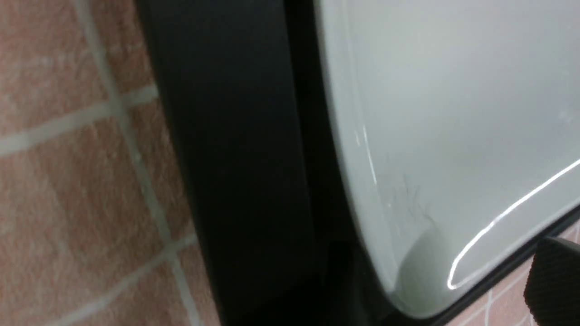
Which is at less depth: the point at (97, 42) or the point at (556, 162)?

point at (97, 42)

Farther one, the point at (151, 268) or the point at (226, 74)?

point at (151, 268)

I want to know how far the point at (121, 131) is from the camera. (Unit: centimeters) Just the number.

8.6

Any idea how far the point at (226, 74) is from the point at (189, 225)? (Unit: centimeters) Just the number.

4.6

